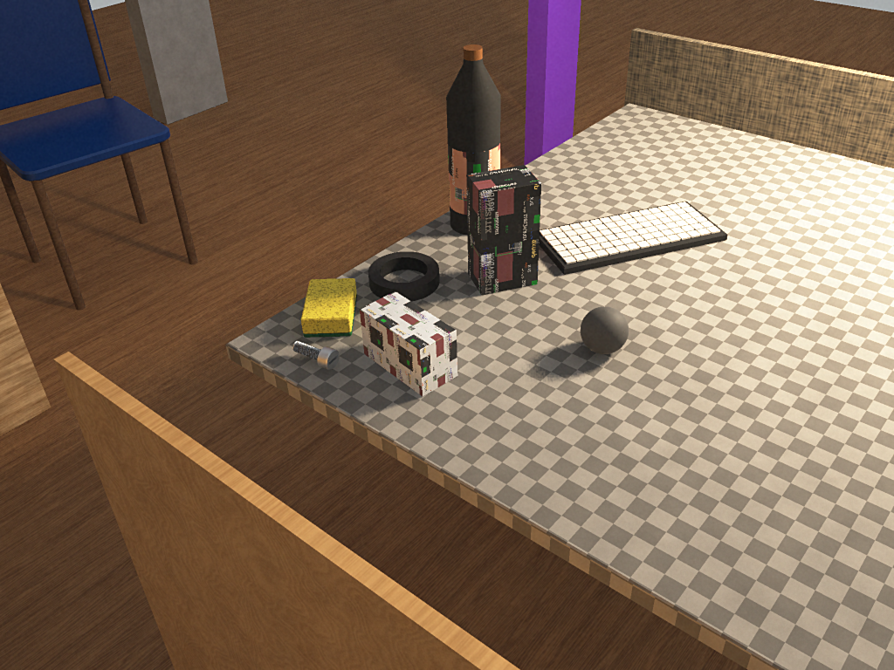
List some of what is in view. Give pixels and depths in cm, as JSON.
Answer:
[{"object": "bolt", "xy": [322, 355], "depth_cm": 116.2}, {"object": "keyboard", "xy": [628, 236], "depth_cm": 141.5}]

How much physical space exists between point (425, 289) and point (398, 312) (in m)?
0.17

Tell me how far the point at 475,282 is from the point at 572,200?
0.34 metres

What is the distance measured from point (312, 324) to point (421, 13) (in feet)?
13.85

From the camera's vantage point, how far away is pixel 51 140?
2470 millimetres

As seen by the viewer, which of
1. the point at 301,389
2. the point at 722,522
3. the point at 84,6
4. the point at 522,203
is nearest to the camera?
the point at 722,522

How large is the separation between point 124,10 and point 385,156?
2.85 meters

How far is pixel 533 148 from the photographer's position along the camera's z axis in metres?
3.14

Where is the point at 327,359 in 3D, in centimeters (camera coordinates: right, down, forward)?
(-16.4, 3.4, 115.9)

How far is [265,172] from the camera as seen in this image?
10.888ft

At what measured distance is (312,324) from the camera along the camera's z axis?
122.6cm

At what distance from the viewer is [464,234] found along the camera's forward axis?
57.87 inches

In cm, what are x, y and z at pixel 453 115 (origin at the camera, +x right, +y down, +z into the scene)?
(1.0, -35.2, 135.3)

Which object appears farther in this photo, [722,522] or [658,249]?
[658,249]

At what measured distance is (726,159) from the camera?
1.68 metres

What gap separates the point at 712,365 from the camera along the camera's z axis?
1160mm

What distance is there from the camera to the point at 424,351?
3.562 ft

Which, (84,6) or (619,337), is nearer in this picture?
(619,337)
